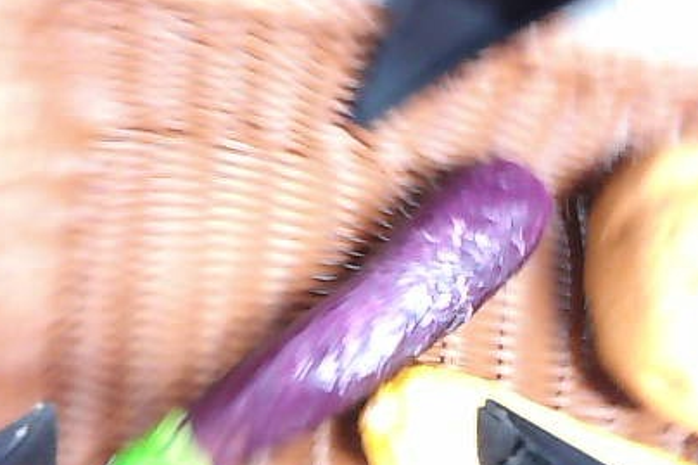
Question: Say how the jaws should travel, in their own frame, to arrive at the corn at (439, 441). Report lengths in inches. Write numbers in words.
Answer: Two inches to the right, two inches down and three inches forward.

Question: How far should I advance the hand so its fingertips are level with the potato at (695, 287)? Report lengths in inches. Write numbers in words.
Answer: Four inches.

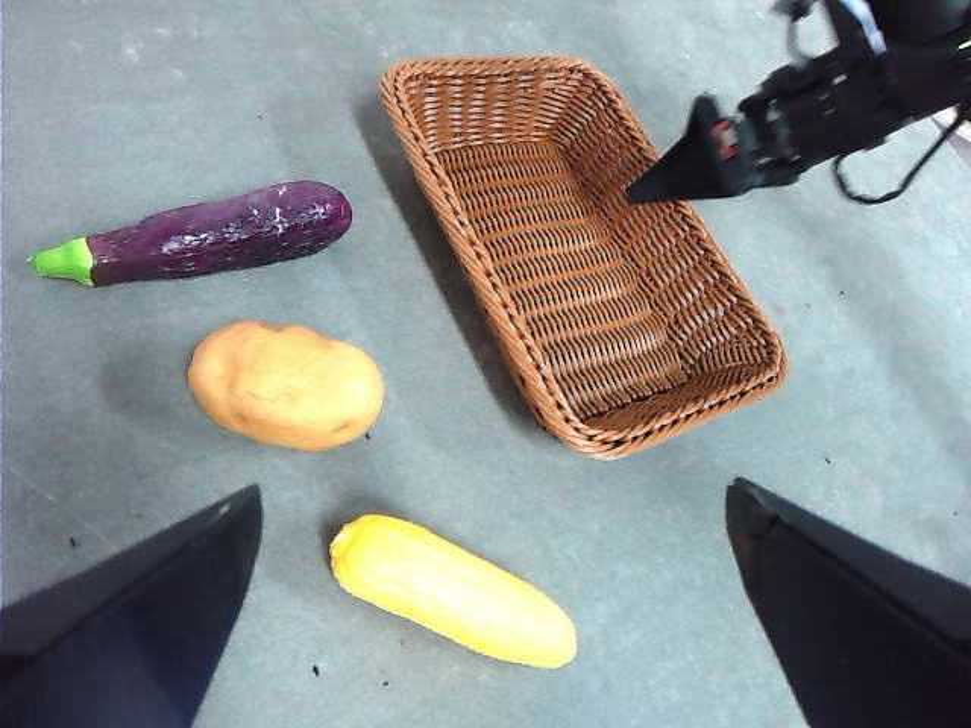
Question: How far should I advance the hand so its fingertips are level with the basket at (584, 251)? Report lengths in inches. Write numbers in words.
Answer: Sixteen inches.

